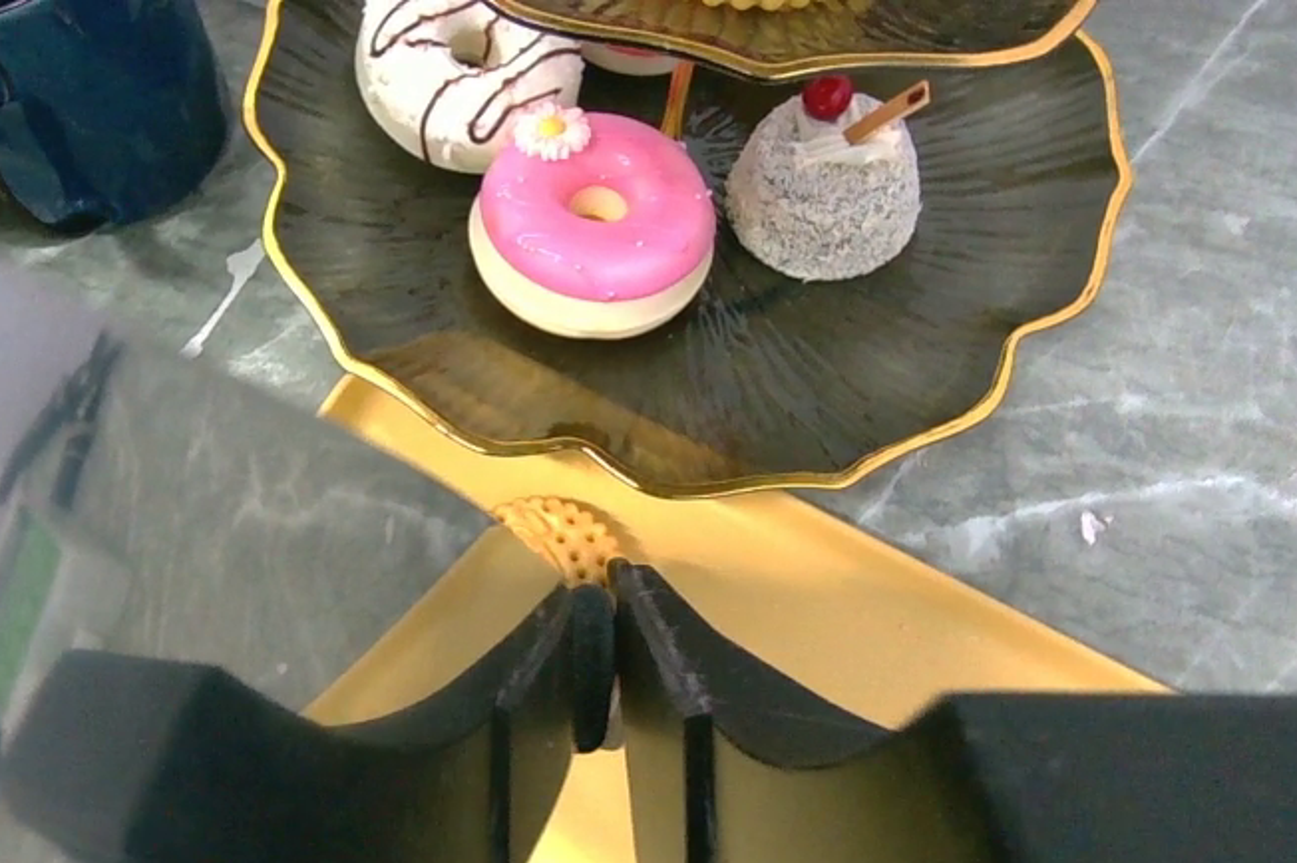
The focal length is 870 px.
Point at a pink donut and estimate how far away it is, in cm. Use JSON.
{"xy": [595, 217], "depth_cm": 23.9}
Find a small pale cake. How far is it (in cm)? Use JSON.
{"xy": [824, 193], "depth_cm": 23.7}
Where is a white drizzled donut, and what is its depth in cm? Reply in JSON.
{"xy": [456, 68], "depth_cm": 24.6}
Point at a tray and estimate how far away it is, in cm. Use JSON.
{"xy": [860, 621], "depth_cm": 22.8}
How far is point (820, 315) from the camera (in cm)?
25.3
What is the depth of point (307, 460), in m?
0.249
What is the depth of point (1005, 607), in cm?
22.3
